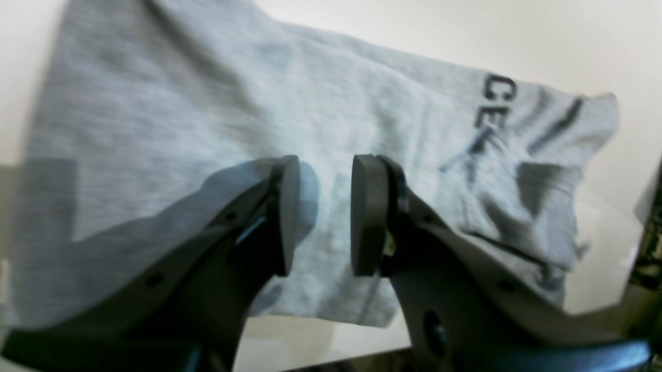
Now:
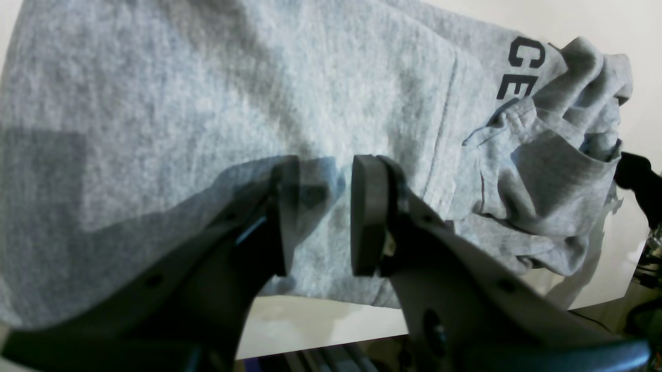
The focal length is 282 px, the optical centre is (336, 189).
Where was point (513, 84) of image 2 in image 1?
[488, 115]
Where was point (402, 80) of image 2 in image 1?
[380, 120]
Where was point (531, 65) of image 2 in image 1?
[504, 98]
